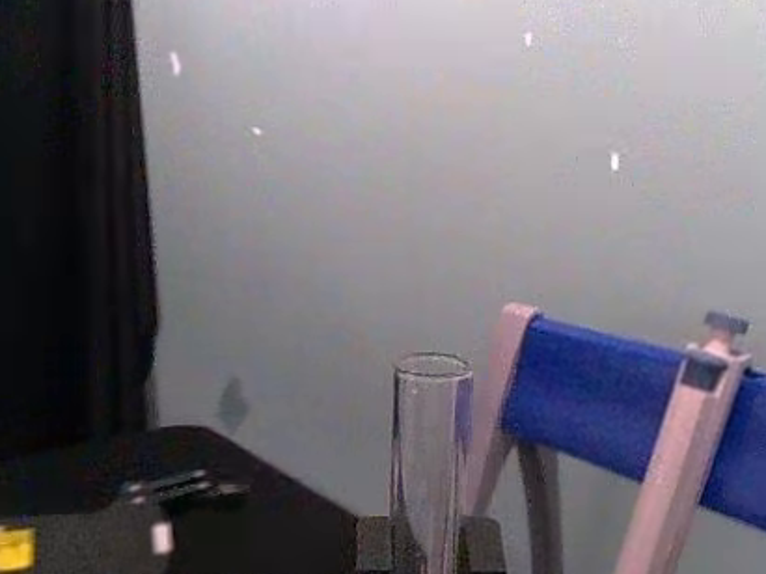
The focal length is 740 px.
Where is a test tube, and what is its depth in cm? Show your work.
Pixel: (433, 384)
Edge pixels: (391, 519), (456, 521)
Size in pixels = sqrt((456 - 391)^2 + (521 - 519)^2) = 65 px
Real size: about 1.3 cm
Depth = focal length * real size / size in pixels = 740 * 1.3 / 65 = 14.8 cm
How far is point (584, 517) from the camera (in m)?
0.54
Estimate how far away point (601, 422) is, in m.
0.38
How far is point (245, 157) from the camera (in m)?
0.81
